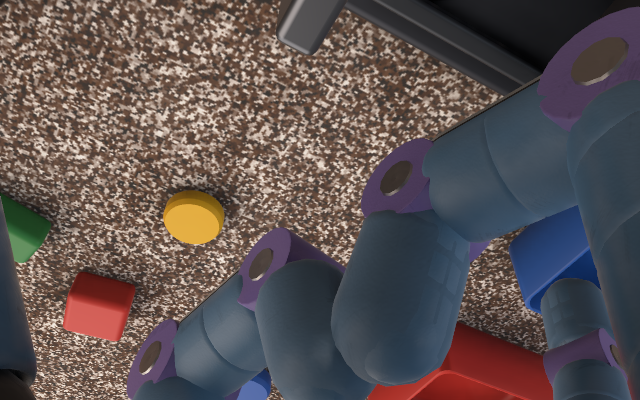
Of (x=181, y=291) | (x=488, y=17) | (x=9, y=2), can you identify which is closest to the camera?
(x=488, y=17)

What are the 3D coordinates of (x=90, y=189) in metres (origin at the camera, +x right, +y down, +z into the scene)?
(-0.155, -0.007, 0.413)

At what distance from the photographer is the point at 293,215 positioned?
0.425 m

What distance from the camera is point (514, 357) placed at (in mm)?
494

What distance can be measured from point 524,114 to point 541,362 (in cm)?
46.2

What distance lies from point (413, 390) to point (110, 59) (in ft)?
1.048

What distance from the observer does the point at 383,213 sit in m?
0.113

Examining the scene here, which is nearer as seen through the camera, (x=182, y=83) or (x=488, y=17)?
(x=488, y=17)

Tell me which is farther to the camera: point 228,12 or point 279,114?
point 279,114

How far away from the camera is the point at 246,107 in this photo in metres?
0.369

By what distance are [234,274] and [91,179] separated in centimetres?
29.6

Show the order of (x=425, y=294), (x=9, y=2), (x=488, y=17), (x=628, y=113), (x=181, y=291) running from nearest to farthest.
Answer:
(x=628, y=113) < (x=425, y=294) < (x=488, y=17) < (x=9, y=2) < (x=181, y=291)

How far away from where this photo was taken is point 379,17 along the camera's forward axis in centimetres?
30.3

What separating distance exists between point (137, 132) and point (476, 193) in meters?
0.315

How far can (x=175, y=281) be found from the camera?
1.543 ft

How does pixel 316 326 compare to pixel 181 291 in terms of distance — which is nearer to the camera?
pixel 316 326

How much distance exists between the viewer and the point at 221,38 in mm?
341

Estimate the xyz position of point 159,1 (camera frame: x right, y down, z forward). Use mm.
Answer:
(-86, -107, 328)

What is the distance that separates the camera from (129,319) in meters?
0.501

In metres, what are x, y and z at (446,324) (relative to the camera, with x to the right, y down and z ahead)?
(0.022, 0.021, 0.105)

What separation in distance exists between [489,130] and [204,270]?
15.08 inches

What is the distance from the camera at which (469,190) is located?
0.105 meters

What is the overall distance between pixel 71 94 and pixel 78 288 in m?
0.155
